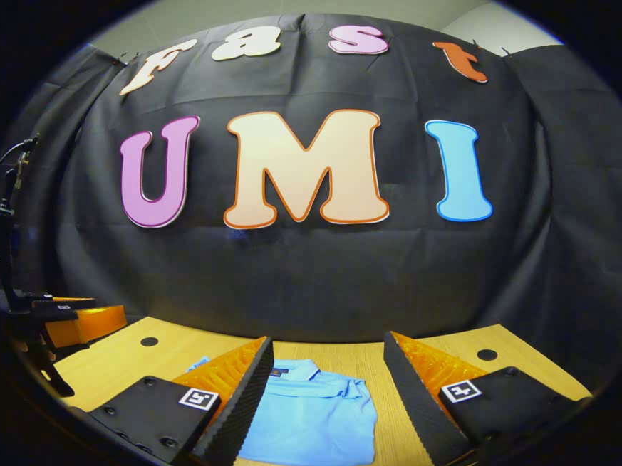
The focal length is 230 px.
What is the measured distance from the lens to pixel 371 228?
0.467 m

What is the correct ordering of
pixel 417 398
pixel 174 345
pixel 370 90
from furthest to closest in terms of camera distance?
pixel 370 90 → pixel 174 345 → pixel 417 398

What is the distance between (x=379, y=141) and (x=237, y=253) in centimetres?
43.9

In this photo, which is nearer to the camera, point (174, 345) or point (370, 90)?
point (174, 345)

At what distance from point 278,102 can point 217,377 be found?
1.934ft

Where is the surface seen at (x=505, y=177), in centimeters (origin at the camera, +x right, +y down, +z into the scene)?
(56.1, -19.2, 46.1)

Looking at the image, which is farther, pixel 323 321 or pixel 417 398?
pixel 323 321

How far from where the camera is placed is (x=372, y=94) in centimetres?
48.2

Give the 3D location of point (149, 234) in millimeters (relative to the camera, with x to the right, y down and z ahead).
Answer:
(-412, 1, 470)

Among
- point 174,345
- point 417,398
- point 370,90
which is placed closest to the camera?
point 417,398

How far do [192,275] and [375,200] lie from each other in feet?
1.583

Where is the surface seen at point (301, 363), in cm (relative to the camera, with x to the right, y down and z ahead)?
(-2.4, 30.7, 40.2)

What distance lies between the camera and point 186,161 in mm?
450

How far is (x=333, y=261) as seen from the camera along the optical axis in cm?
47.6

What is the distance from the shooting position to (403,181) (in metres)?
0.469

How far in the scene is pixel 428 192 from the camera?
0.465 metres

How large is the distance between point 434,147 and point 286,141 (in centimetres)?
36.4

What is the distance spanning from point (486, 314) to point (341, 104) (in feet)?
2.557

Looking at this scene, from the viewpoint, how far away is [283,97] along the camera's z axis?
0.470 meters

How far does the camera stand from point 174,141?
439mm

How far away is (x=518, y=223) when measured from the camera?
1.510ft

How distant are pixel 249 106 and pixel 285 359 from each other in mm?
668

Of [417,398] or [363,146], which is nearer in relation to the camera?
[417,398]
